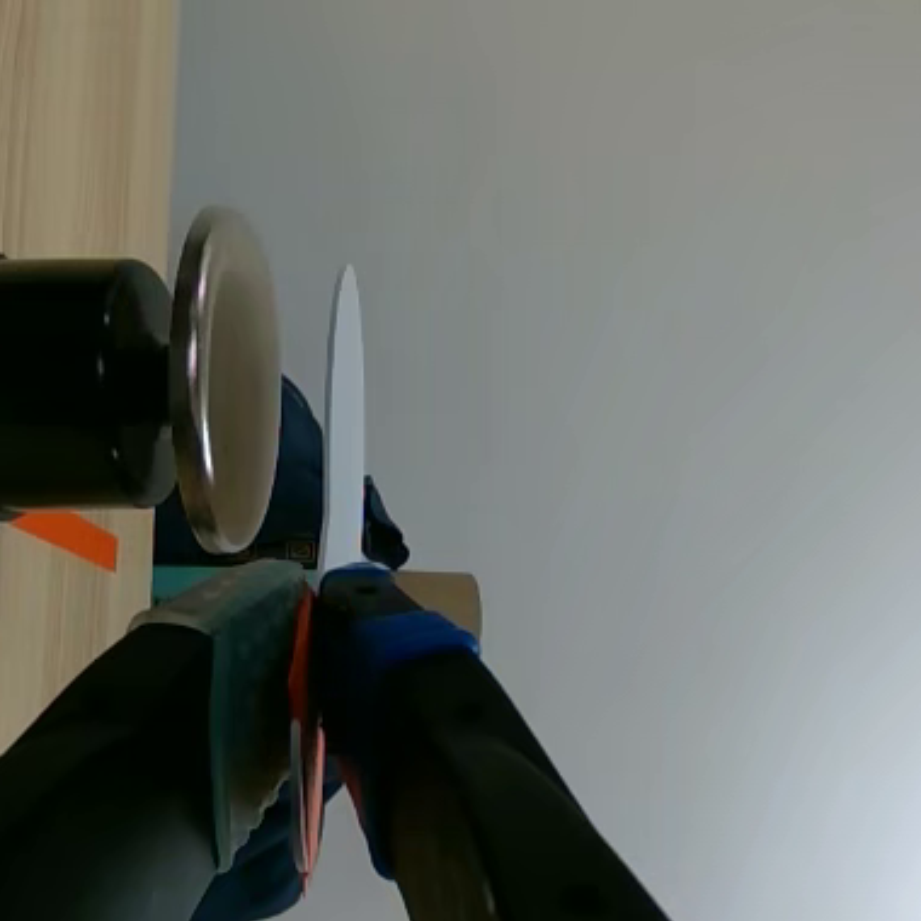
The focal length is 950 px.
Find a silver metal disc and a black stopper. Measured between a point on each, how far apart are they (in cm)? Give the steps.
Silver metal disc: at (231, 374), depth: about 13.6 cm
Black stopper: at (47, 384), depth: about 12.4 cm
Offset across the image: about 2.2 cm
Depth offset = 13.6 - 12.4 = 1.2 cm
Total distance = sqrt(offset across the image^2 + depth offset^2) = sqrt(2.2^2 + 1.2^2) = 2.5 cm
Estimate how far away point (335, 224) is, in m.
1.000
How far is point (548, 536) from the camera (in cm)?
120.7
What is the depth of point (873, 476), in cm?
114.3
